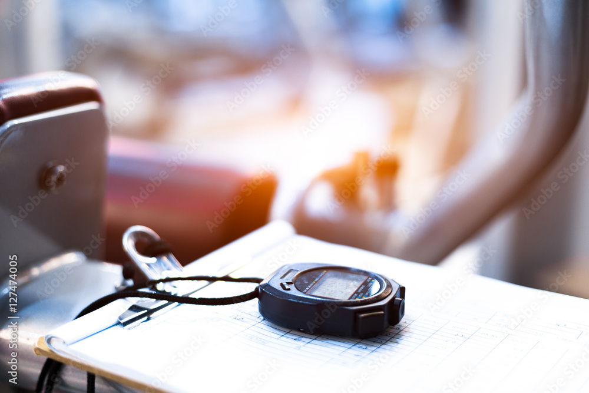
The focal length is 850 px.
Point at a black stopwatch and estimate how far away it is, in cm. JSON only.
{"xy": [331, 300], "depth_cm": 37.9}
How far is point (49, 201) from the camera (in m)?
0.488
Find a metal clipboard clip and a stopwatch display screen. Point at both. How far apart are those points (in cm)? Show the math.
Metal clipboard clip: at (152, 273), depth ≈ 43.7 cm
Stopwatch display screen: at (337, 284), depth ≈ 40.4 cm
Offset across the image ≈ 9.3 cm
Depth offset = 43.7 − 40.4 = 3.3 cm
Distance = √(offset across the image² + depth offset²) = √(9.3² + 3.3²) = 9.9 cm
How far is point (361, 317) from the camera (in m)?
0.374
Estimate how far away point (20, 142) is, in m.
0.447
